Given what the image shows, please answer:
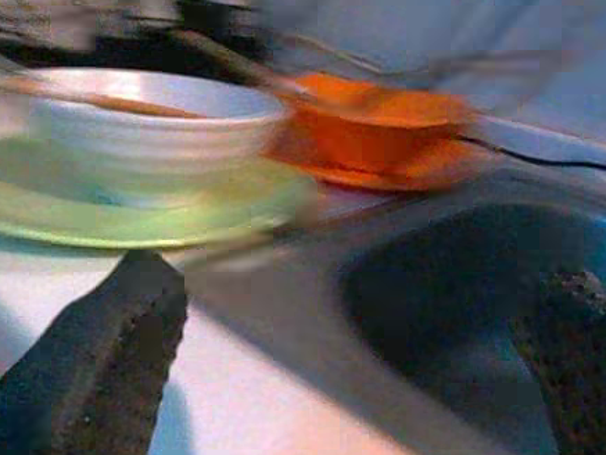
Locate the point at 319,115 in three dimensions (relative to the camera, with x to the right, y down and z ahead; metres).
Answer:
(0.012, -0.086, 0.433)

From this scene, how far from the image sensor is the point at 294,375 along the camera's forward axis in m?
0.222

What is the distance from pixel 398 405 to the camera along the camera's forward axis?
8.30 inches

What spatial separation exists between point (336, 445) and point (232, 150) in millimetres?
182

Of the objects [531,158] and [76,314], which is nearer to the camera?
[76,314]

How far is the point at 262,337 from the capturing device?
244mm

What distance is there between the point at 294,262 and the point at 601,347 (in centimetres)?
24.2

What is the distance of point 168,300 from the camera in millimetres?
89

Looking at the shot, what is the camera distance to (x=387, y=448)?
0.189 m

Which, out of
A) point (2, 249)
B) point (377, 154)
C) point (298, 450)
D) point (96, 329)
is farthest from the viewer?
point (377, 154)

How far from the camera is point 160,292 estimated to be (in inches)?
3.38

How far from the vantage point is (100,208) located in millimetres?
326

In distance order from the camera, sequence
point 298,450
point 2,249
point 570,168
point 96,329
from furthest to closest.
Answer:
point 570,168, point 2,249, point 298,450, point 96,329

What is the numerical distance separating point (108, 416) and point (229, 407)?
0.460 ft

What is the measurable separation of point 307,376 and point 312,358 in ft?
0.040

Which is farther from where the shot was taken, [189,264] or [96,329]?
[189,264]

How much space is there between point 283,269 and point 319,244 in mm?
43

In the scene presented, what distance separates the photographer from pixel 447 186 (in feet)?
1.514

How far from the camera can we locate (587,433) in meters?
0.080

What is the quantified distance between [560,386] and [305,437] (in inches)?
4.79

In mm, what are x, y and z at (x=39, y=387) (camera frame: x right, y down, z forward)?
(-29, 18, 62)

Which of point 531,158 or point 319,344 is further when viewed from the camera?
point 531,158

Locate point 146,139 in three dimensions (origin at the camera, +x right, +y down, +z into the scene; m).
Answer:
(-0.081, -0.045, 0.291)
